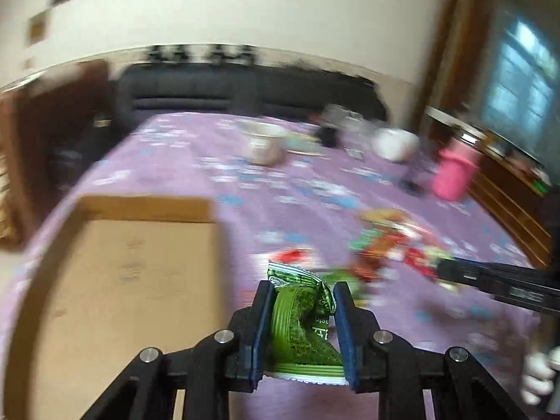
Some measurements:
[request] Looking at the picture, what's the actual width of the white mug near (263, 144)?
a: 170mm
b: 369mm
c: 78mm
[reply] c
[request] In this picture, how far from the camera is the box?
a: 218mm
b: 84mm
c: 136mm
d: 351mm
[reply] a
[request] distance camera the pink bottle
a: 473mm
b: 290mm
[reply] a
[request] What's the z-distance of the white mug near (263, 144) from the camera?
a: 1919mm
b: 916mm
c: 437mm
d: 4019mm
[reply] c
